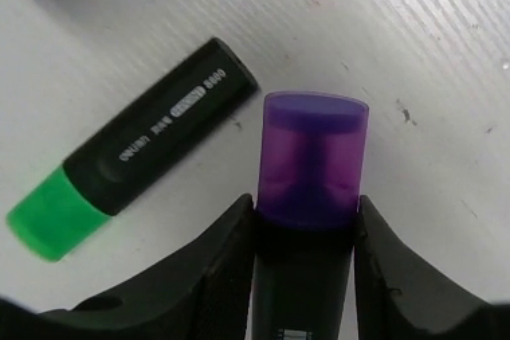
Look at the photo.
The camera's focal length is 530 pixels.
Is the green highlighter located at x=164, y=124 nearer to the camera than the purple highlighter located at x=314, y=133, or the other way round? I'd say the purple highlighter.
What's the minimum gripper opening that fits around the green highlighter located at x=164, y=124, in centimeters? About 2.5 centimeters across.
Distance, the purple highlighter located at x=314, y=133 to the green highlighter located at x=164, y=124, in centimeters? Best guess: 8.1 centimeters.
